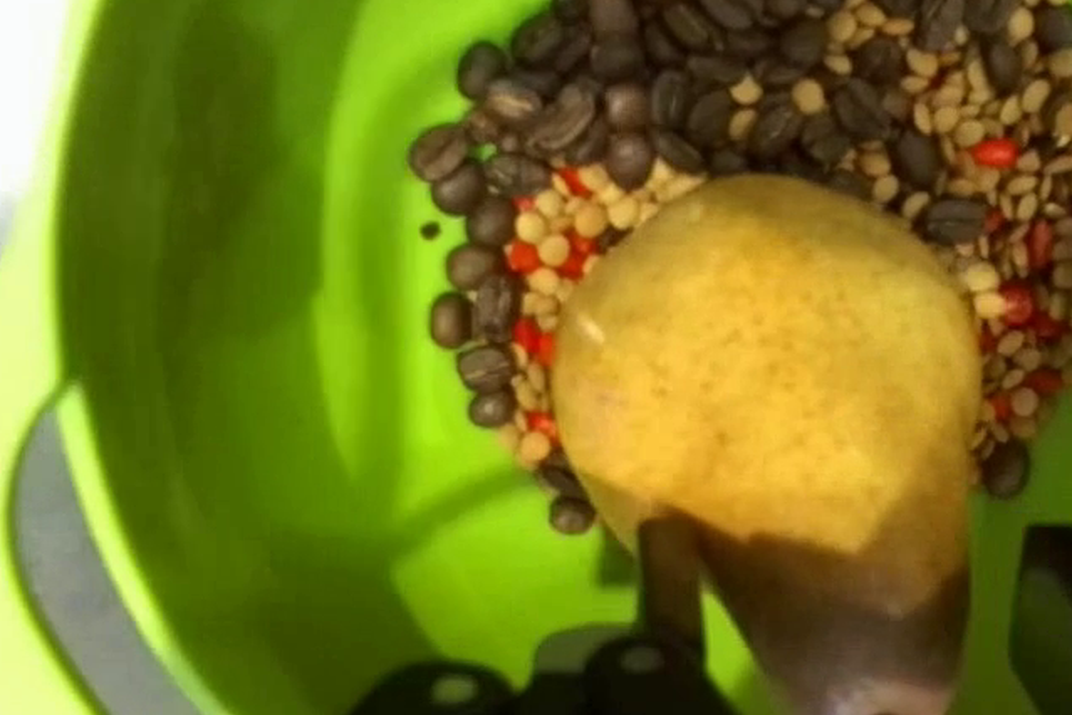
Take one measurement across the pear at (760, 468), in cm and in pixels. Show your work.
Physical span ≈ 5.9 cm
Edges: (570, 457), (974, 482)
Span in the image = √((974 − 570)² + (482 − 457)²) = 405 px
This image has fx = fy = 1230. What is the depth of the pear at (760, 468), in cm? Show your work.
Distance from the camera = focal length × physical span / span in the image = 1230 × 5.9 / 405 = 17.9 cm
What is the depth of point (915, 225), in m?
0.218
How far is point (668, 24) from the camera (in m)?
0.200
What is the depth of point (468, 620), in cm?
21.7
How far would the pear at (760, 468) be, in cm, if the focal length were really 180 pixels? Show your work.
Distance from the camera = focal length × physical span / span in the image = 180 × 5.9 / 405 = 2.6 cm
